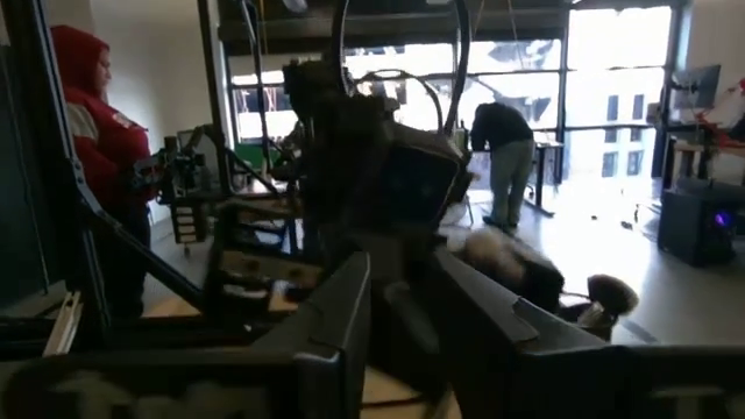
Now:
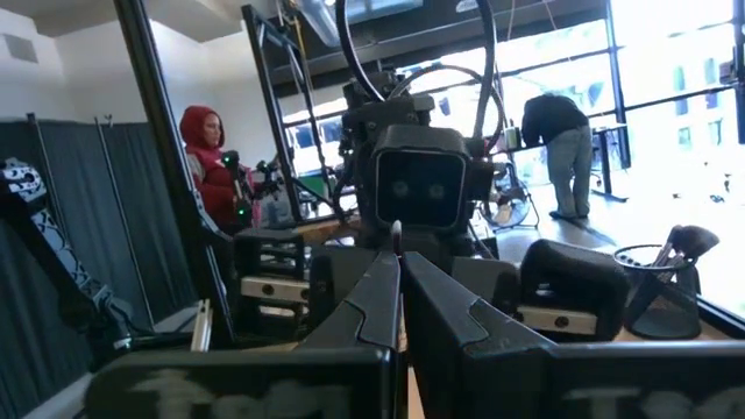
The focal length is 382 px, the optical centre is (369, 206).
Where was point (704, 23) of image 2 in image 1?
[642, 63]
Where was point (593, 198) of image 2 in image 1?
[524, 209]
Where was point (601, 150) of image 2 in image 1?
[538, 164]
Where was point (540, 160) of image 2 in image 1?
[482, 164]
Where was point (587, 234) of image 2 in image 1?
[514, 242]
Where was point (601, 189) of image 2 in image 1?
[532, 201]
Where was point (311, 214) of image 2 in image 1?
[244, 189]
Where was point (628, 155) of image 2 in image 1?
[560, 172]
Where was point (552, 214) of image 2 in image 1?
[485, 219]
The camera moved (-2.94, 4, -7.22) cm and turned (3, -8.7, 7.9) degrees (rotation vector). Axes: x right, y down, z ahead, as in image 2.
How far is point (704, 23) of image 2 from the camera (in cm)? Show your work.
In image 1: (642, 63)
Lens distortion: small
With the camera's turn undone = (642, 63) rotated by (-3, 8.7, -7.9) degrees = (708, 25)
Shift in x = 708 − 704 = 4 px, too small to triangulate
Estimated depth ≈ 356.4 cm
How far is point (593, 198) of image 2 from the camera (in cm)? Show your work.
In image 1: (524, 209)
Lens distortion: small
With the camera's turn undone = (524, 209) rotated by (-3, 8.7, -7.9) degrees = (597, 203)
Shift in y = 203 − 198 = 5 px, too small to triangulate
Estimated depth ≈ 406.2 cm
